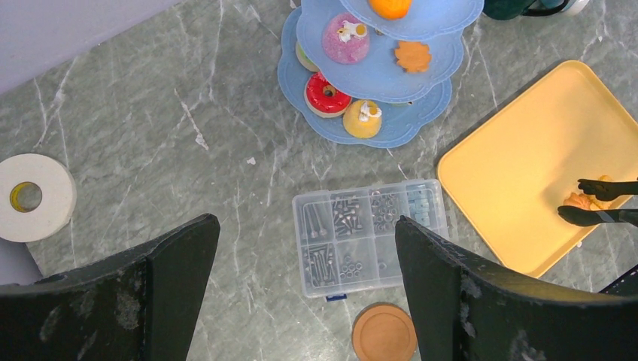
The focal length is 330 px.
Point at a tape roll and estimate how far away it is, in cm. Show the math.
Position in the image: (27, 225)
Opposite edges: (38, 154), (38, 240)
Size in pixels = 240 - 154 = 86 px
True size ≈ 11.8 cm
Depth = focal length * true size / size in pixels = 330 * 11.8 / 86 = 45.3 cm
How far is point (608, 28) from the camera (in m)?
0.527
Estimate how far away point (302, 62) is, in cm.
47.3
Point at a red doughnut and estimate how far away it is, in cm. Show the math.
Position in the image: (326, 101)
Opposite edges: (307, 84), (342, 113)
Size in pixels = sqrt((342 - 307)^2 + (113 - 84)^2) = 45 px
True size ≈ 6.4 cm
Depth = focal length * true size / size in pixels = 330 * 6.4 / 45 = 46.9 cm
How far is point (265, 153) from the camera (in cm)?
47.4
